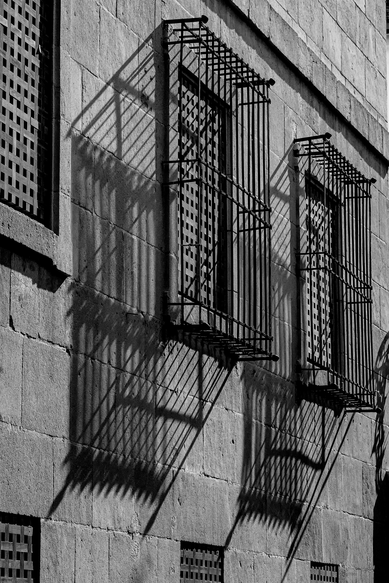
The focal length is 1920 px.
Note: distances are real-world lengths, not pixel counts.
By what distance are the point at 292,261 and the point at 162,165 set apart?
171 inches

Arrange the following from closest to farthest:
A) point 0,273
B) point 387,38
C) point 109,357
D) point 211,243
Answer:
point 0,273 → point 109,357 → point 211,243 → point 387,38

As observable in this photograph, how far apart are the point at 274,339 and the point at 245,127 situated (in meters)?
1.90

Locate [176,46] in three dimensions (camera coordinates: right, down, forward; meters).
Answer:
(-0.13, -1.83, 14.39)

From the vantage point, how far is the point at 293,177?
18297mm

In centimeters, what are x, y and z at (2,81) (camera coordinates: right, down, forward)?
(-108, -118, 1078)

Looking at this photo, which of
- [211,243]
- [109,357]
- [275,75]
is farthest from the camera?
[275,75]

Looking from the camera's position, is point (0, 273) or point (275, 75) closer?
point (0, 273)

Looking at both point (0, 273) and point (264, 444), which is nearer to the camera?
point (0, 273)

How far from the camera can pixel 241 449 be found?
15268 millimetres

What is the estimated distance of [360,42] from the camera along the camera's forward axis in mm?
22616

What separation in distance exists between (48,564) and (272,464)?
6.00 meters

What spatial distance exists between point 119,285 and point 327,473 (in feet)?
21.4

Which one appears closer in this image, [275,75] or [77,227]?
[77,227]

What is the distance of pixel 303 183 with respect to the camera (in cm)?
1878

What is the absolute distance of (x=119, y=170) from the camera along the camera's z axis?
1274 cm

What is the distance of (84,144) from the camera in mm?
11992

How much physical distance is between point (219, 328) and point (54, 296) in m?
3.64

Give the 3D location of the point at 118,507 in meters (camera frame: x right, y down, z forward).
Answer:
(-0.47, 1.34, 11.97)

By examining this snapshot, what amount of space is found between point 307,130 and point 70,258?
793 cm

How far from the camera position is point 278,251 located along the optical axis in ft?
56.9

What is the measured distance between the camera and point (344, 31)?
2177 cm

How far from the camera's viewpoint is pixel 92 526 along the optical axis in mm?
11434
